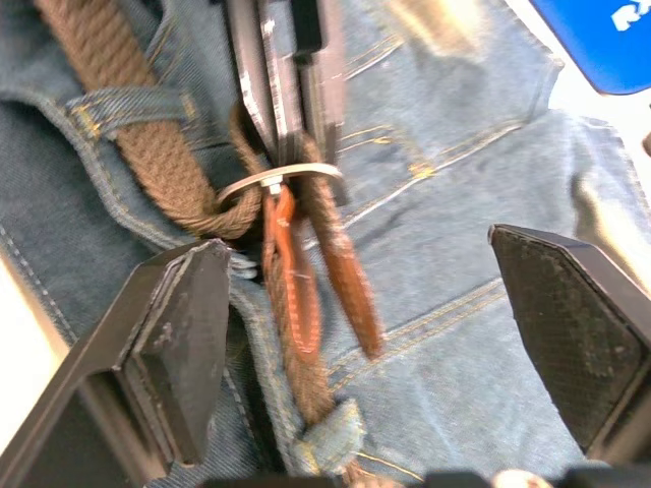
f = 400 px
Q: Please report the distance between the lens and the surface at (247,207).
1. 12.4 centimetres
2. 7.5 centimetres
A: 1.
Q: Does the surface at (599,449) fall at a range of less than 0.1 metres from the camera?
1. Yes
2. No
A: 1.
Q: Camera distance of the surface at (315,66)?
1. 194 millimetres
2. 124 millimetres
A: 2.
